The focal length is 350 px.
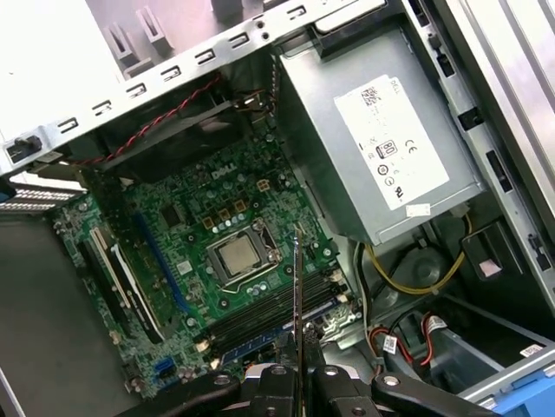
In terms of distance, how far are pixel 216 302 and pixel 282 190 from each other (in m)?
0.134

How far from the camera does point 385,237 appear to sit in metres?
0.214

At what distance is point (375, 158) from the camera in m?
0.215

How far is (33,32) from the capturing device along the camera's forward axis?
36.3 cm

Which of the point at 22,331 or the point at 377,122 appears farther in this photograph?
the point at 22,331

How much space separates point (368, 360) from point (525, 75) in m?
0.298

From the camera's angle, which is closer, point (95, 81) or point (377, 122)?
point (377, 122)

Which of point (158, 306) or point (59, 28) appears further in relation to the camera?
point (59, 28)

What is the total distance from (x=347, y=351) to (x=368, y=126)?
25.7 centimetres

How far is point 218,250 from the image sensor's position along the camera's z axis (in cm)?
34.8

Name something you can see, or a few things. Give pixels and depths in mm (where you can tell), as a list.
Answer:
- CPU socket (236,254): 348 mm
- ram (295,278)

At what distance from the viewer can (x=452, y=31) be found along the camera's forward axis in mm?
198

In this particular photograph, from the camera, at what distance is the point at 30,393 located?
239 millimetres

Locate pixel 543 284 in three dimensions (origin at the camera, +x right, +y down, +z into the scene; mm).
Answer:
(164, 44, 208)

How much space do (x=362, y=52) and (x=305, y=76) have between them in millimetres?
39

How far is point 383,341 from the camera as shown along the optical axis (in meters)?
0.324

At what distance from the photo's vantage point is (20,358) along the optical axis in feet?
0.801

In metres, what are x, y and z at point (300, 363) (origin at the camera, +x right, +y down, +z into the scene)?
(0.009, 0.059, 0.134)
